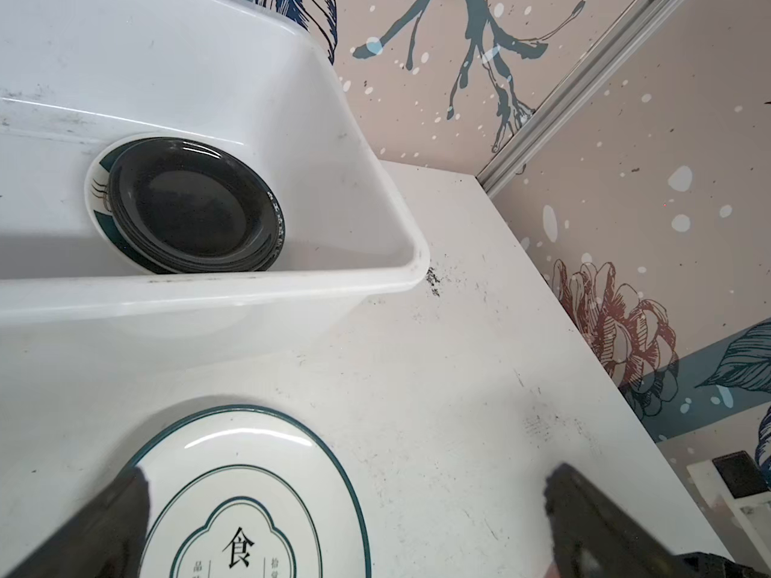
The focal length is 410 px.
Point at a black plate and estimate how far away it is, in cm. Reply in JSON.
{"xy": [195, 206], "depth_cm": 38.7}
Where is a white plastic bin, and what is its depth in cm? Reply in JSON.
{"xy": [84, 301], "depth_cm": 16.4}
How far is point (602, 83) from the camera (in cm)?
68.7
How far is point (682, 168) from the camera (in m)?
0.599
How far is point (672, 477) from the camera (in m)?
0.553
